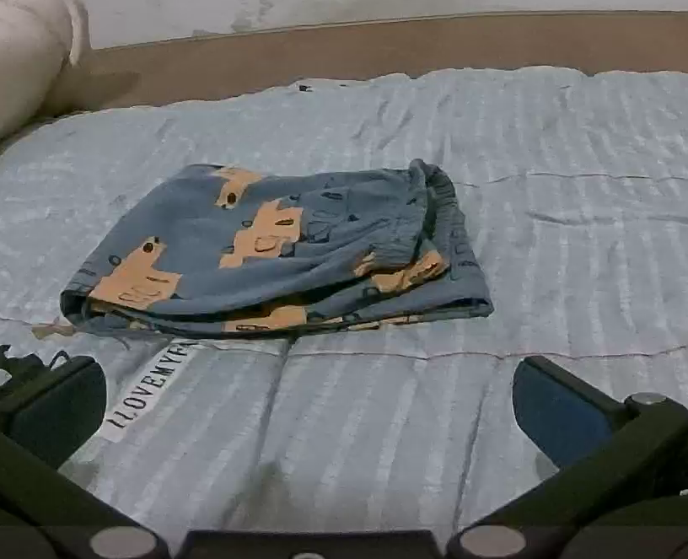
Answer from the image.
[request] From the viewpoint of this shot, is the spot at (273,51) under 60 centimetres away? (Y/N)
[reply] N.
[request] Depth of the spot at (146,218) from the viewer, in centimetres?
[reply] Approximately 42.9 centimetres.
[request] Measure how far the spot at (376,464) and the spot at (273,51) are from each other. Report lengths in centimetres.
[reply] About 117.3 centimetres apart.
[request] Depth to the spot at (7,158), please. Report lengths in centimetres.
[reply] 75.6 centimetres from the camera.
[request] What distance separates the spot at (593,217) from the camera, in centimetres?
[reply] The depth is 42.0 centimetres.
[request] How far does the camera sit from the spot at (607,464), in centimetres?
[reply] The spot at (607,464) sits about 7.6 centimetres away.
